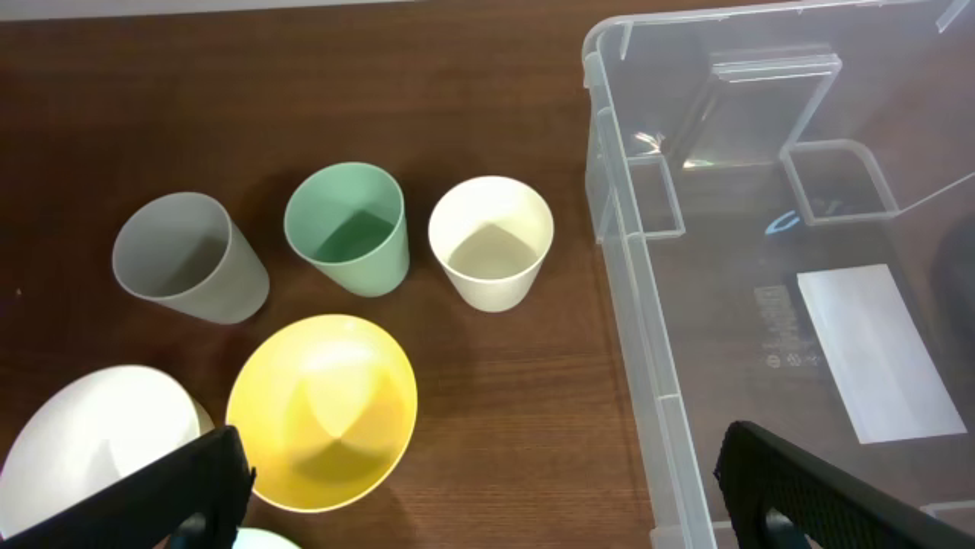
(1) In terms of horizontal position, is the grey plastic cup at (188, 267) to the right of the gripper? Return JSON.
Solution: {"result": false}
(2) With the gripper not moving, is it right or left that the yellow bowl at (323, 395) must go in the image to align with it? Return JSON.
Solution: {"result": "right"}
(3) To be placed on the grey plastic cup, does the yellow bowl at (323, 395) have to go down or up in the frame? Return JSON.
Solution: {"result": "up"}
